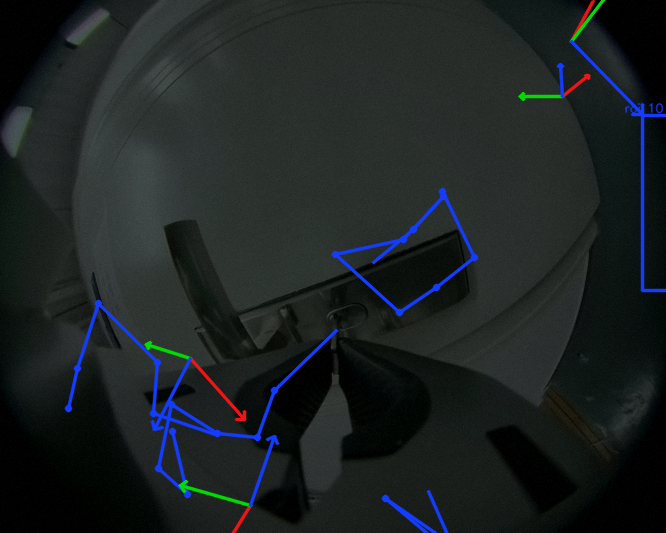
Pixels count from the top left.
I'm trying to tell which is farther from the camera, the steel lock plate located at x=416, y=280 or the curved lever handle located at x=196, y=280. Of the steel lock plate located at x=416, y=280 and the curved lever handle located at x=196, y=280, the one farther from the camera is the steel lock plate.
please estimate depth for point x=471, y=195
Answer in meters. In camera coordinates, point x=471, y=195 has a depth of 0.127 m.
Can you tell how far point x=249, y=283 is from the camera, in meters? The depth of point x=249, y=283 is 0.152 m.
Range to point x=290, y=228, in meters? From where the picture was taken, point x=290, y=228 is about 0.141 m away.
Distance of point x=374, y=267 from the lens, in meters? From the lens, point x=374, y=267 is about 0.143 m away.
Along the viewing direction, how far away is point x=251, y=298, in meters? The camera is separated from point x=251, y=298 by 0.155 m.
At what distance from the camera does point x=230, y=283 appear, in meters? Looking through the camera, point x=230, y=283 is about 0.153 m away.
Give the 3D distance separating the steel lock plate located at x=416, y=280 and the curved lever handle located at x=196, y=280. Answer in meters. Between the steel lock plate located at x=416, y=280 and the curved lever handle located at x=196, y=280, the distance is 0.184 m.
